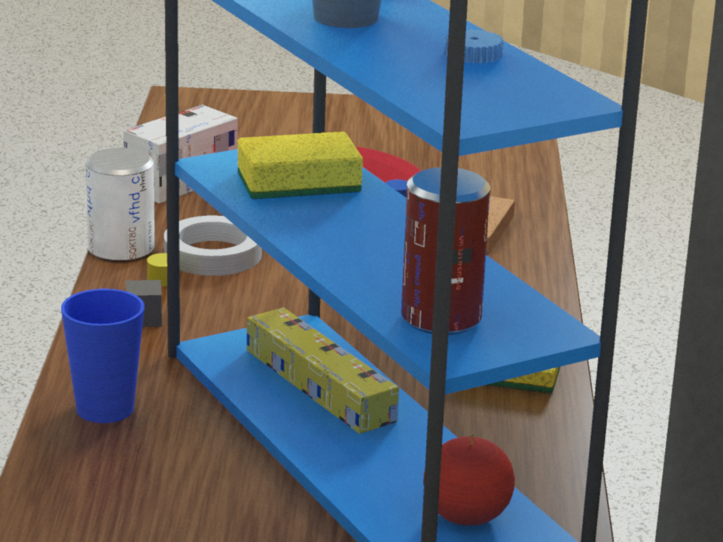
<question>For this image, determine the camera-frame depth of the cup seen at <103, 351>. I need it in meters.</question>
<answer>1.85</answer>
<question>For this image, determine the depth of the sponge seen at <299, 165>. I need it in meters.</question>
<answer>1.85</answer>
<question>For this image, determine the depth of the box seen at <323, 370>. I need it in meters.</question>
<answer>1.89</answer>
